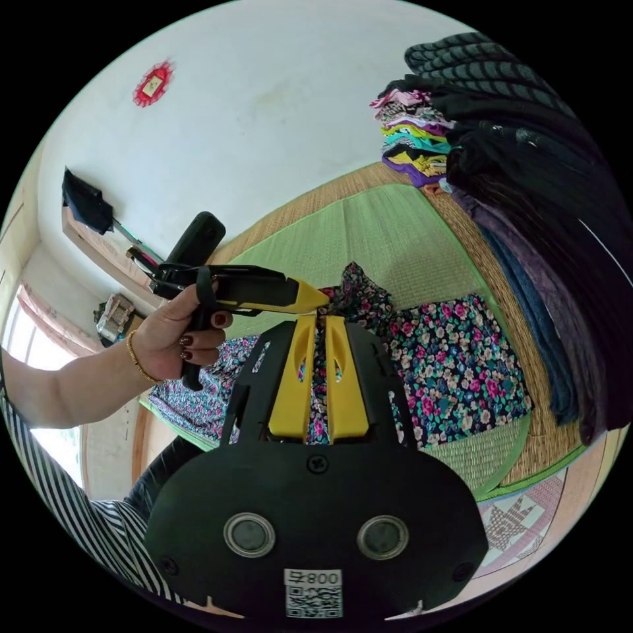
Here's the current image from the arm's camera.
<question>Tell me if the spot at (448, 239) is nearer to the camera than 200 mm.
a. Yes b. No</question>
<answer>b</answer>
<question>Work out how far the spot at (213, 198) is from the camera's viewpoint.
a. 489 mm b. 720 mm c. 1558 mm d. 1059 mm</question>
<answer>d</answer>
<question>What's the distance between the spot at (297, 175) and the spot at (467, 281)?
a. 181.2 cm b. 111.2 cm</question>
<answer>b</answer>
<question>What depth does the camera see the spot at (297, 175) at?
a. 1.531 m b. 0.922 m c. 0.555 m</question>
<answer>b</answer>
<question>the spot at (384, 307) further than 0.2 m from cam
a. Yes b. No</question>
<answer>a</answer>
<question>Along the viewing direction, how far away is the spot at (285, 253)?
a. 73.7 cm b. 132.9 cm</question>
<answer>a</answer>
